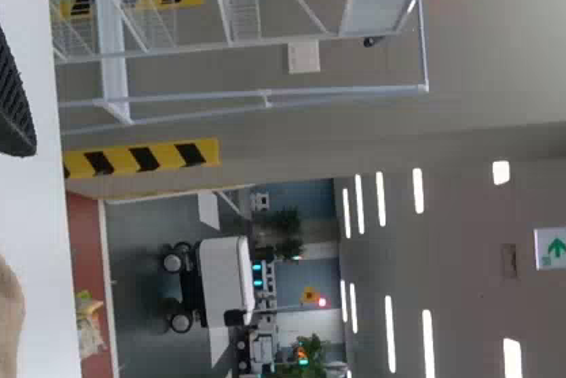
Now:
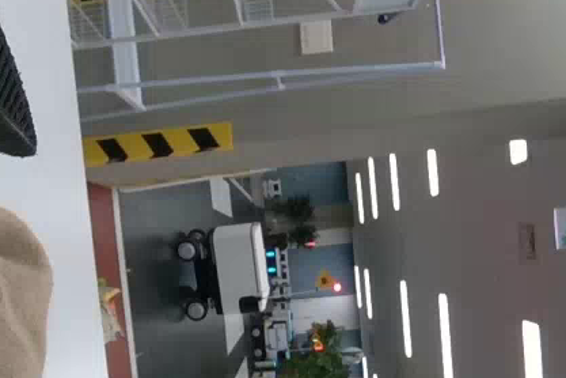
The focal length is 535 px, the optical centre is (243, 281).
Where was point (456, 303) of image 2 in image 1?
[439, 320]
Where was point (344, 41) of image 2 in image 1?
[330, 62]
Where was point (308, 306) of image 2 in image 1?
[294, 320]
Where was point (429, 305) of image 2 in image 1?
[413, 321]
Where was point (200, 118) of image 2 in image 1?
[187, 134]
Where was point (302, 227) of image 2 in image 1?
[289, 241]
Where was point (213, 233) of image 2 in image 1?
[200, 245]
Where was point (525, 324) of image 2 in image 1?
[506, 342]
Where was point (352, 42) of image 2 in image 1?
[338, 64]
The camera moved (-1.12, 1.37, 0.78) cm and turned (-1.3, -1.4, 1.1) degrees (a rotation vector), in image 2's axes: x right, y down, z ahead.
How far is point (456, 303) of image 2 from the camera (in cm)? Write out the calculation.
Match in image 1: (439, 320)
Lens distortion: small
Without the rotation = (439, 320) rotated by (1.3, 1.4, -1.1) degrees = (454, 304)
Shift in x = 454 - 456 = -2 px, too small to triangulate
Depth by eye ≈ 586.9 cm
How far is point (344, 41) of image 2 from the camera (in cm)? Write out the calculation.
Match in image 1: (330, 62)
Lens distortion: small
Without the rotation = (330, 62) rotated by (1.3, 1.4, -1.1) degrees = (340, 45)
Shift in x = 340 - 344 = -4 px, too small to triangulate
Depth by eye ≈ 203.4 cm
